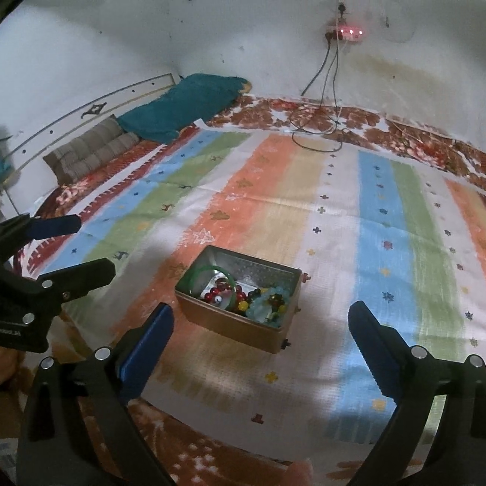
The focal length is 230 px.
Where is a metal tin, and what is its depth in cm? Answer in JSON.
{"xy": [228, 325], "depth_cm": 25.5}
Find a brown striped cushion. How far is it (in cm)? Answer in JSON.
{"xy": [90, 153], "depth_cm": 63.2}
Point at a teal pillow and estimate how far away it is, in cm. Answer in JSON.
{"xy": [187, 101], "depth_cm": 82.3}
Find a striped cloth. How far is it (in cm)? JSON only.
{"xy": [378, 224], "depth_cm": 43.2}
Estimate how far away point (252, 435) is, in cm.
18.4
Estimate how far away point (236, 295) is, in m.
0.324
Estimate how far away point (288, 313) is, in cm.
25.1
